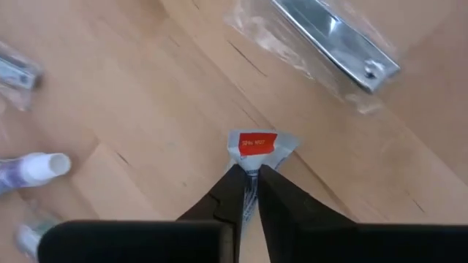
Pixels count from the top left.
Guess the length of the red label.
1.7 centimetres
